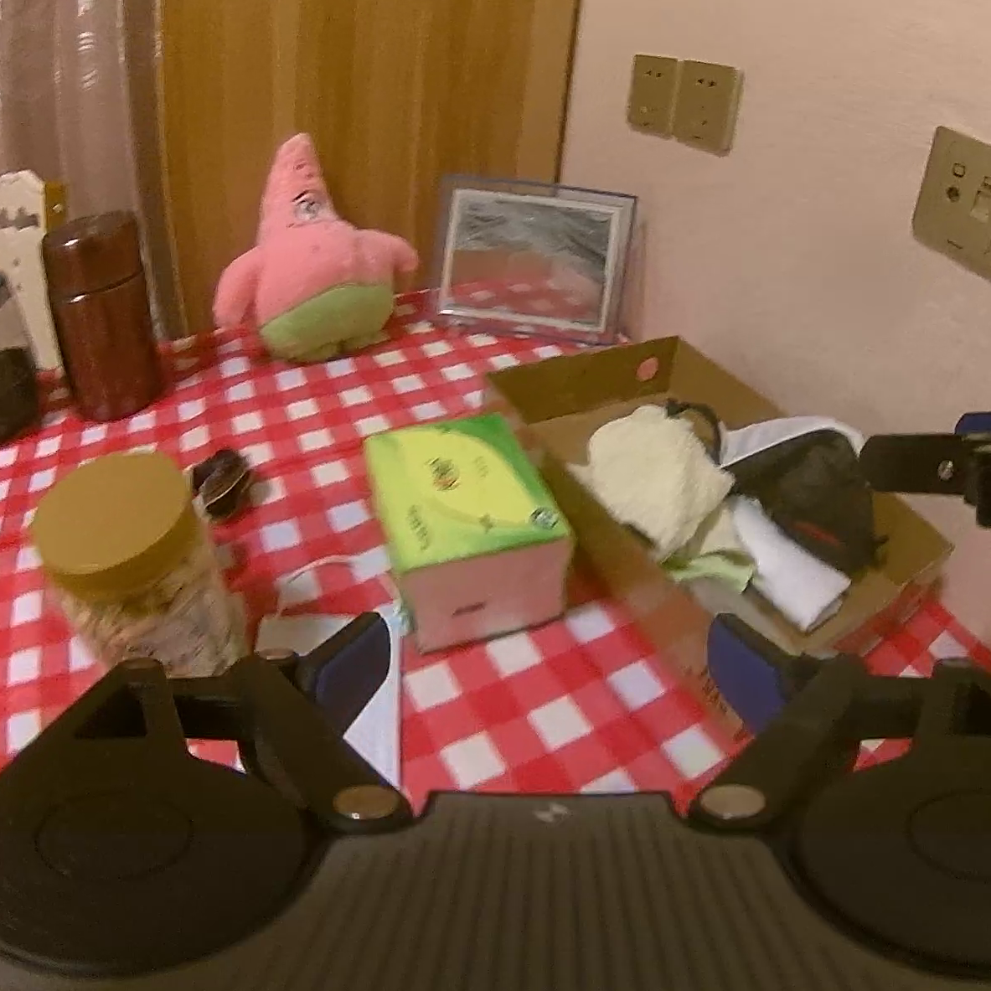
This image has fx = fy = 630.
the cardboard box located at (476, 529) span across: 10 centimetres
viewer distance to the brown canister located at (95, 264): 45 centimetres
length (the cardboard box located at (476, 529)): 15 centimetres
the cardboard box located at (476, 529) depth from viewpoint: 34 centimetres
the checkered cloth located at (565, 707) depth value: 35 centimetres
